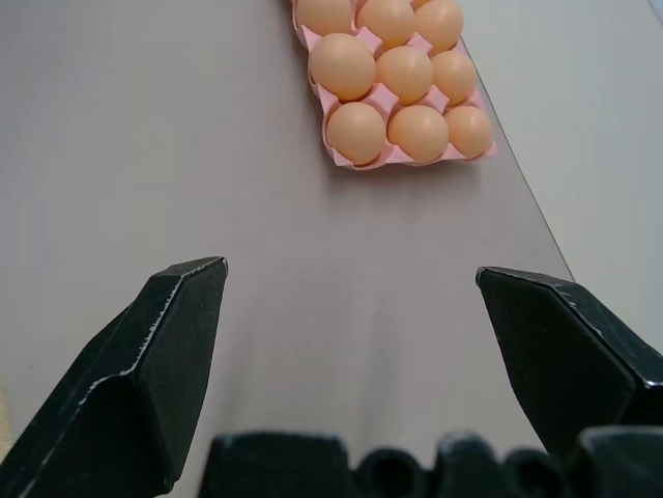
Depth reading at pixel (x=424, y=72)?
A: 40.1cm
B: 57.1cm
C: 28.3cm
D: 19.9cm
C
Which object has the greater depth, pixel (x=397, y=147) or pixel (x=485, y=94)?
A: pixel (x=397, y=147)
B: pixel (x=485, y=94)
B
distance from the carton seen at (x=342, y=164) to pixel (x=595, y=325)?
A: 35.7cm
B: 20.4cm
C: 11.7cm
D: 62.3cm
B
